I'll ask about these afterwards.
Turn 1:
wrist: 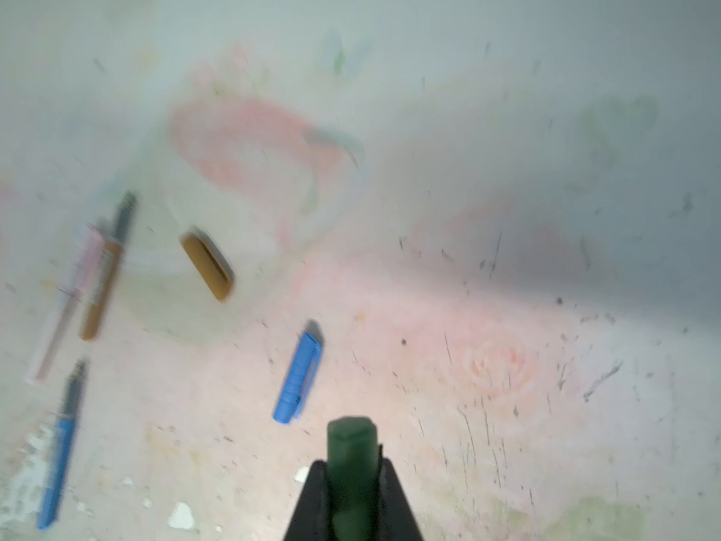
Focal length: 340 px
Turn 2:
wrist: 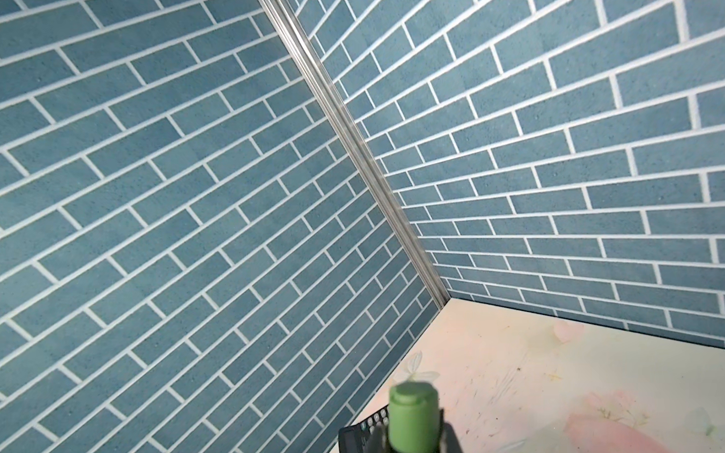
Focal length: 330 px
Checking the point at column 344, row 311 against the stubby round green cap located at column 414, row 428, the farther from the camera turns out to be the point at column 344, row 311.
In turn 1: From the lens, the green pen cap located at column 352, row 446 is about 7.6 centimeters away.
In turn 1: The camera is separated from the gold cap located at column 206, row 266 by 25.1 centimeters.
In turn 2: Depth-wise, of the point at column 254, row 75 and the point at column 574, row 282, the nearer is the point at column 574, row 282.
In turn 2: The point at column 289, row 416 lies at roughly 67.6 centimeters from the camera.
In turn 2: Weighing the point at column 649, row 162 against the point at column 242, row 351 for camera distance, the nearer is the point at column 649, row 162.
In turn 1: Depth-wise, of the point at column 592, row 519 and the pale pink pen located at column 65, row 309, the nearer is the point at column 592, row 519.
